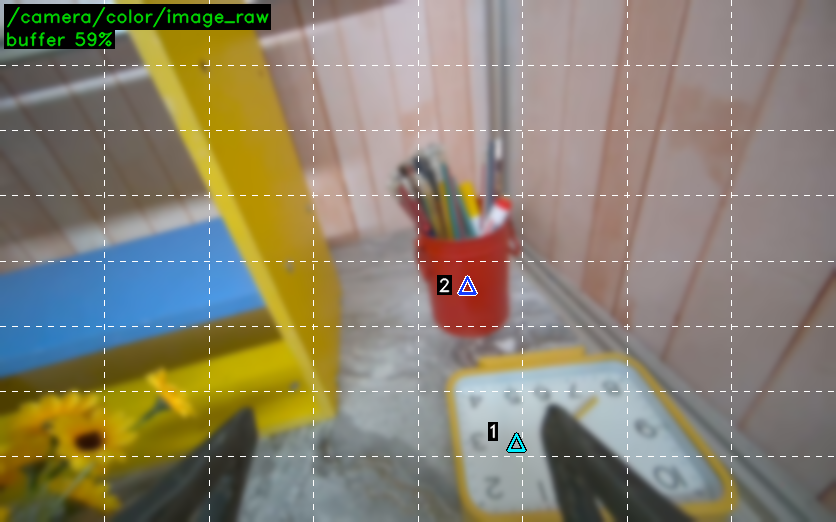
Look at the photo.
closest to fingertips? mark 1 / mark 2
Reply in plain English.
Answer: Mark 1, it's closer.
